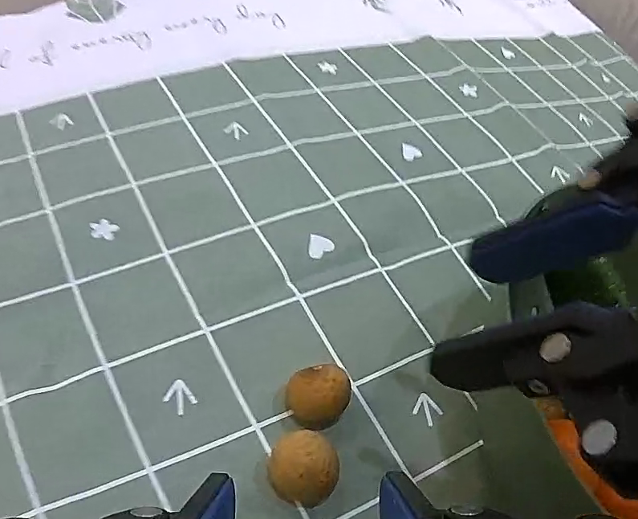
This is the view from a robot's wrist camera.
Input: I need to know: is the spot at pixel (251, 22) nearer the camera than the spot at pixel (458, 311) is?
Options: Yes | No
Output: No
Input: Find the distance between the spot at pixel (316, 201) and the spot at pixel (300, 353).
Options: 5.0 centimeters | 35.8 centimeters | 9.6 centimeters | 18.5 centimeters
Output: 9.6 centimeters
Input: What's the distance to the spot at pixel (143, 96) from the camera position?
Options: 73.5 centimeters | 18.0 centimeters | 36.3 centimeters
Output: 36.3 centimeters
Input: Estimate depth: the spot at pixel (316, 201).
Options: 4.4 centimeters | 32.6 centimeters | 8.5 centimeters | 16.7 centimeters
Output: 32.6 centimeters
